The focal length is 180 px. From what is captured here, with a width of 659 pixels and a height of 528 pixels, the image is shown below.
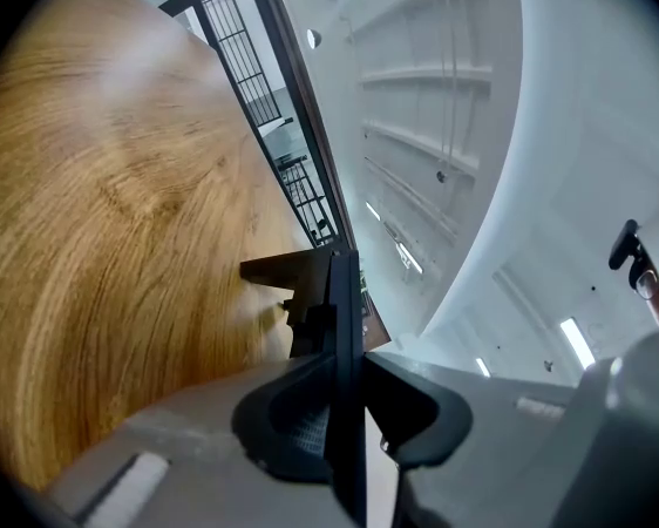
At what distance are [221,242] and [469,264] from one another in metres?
2.430

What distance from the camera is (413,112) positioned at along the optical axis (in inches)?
116.04

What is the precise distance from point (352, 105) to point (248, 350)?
265.48 inches

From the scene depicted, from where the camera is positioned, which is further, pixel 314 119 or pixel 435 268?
pixel 435 268

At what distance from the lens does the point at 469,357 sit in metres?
3.700

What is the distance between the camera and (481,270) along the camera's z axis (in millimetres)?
2127

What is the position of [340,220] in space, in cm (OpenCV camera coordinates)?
(5.6, -22.7, 89.3)

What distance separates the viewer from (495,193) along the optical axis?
972mm

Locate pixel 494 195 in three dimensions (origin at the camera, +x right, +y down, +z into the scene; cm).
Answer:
(125.7, -53.0, 98.8)

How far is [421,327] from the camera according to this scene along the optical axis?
3.889m

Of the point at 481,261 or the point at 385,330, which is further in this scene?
the point at 385,330

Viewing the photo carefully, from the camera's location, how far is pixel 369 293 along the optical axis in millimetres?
5373

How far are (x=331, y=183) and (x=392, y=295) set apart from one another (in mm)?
5077

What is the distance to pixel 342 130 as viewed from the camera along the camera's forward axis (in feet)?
16.957

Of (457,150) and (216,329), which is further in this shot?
(457,150)

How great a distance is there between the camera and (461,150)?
91.02 inches

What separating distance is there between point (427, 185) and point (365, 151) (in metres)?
3.462
